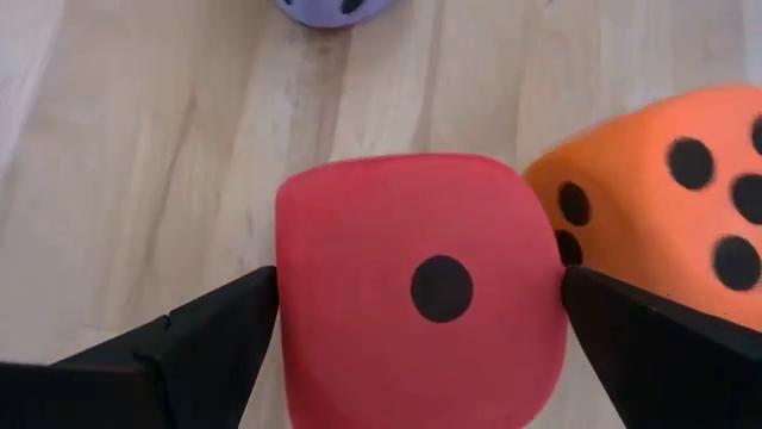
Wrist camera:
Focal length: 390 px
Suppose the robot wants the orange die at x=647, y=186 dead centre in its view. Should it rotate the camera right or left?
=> right
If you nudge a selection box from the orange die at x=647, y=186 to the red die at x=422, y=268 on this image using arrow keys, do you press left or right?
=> left
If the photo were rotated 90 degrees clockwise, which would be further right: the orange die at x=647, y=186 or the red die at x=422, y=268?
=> the orange die
